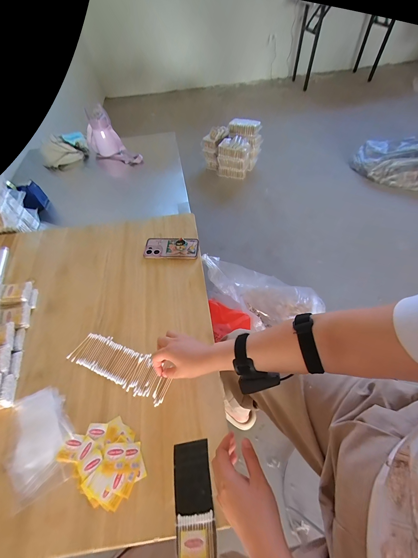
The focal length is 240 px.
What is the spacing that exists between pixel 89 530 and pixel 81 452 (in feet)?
0.36

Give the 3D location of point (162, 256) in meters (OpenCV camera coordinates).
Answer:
(-0.136, -0.066, 0.704)

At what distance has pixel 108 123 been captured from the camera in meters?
1.06

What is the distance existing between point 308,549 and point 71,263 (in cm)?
80.5

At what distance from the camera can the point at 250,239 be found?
208.4cm

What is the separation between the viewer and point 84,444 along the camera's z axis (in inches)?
17.70

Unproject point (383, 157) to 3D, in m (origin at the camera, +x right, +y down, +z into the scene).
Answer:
(1.074, -0.746, 1.474)

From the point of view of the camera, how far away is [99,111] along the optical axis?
3.352 ft

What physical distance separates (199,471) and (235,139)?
5.565 feet

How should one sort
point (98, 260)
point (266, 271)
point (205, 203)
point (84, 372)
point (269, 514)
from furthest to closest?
point (266, 271), point (205, 203), point (98, 260), point (84, 372), point (269, 514)

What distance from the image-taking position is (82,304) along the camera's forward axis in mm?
619

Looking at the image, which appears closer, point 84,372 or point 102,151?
point 84,372

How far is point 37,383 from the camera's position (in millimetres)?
513

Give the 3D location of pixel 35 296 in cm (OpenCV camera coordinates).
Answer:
(-46.0, 4.7, 63.2)

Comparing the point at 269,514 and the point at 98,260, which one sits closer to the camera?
the point at 269,514

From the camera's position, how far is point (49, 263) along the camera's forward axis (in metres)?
0.70

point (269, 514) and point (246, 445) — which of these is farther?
point (246, 445)

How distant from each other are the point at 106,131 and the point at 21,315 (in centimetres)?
91.3

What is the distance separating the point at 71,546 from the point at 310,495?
0.70m

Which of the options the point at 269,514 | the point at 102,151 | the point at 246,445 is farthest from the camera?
the point at 102,151

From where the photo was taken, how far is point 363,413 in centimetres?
37.7

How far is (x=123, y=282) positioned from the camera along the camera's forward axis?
66.2cm

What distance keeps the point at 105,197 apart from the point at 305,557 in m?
1.43
